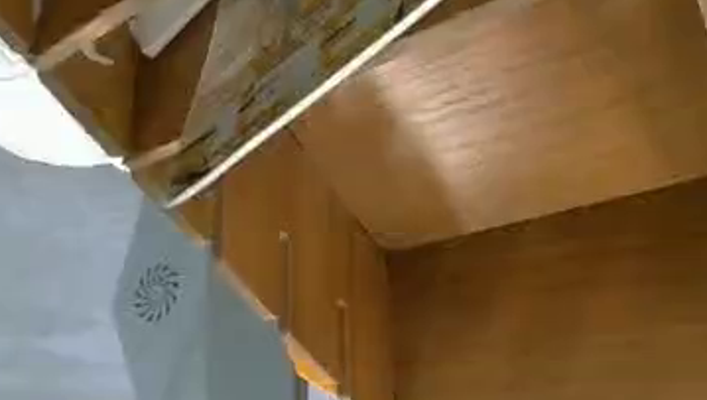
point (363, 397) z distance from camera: 20 centimeters
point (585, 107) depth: 20 centimeters
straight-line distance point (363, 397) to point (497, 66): 8 centimeters
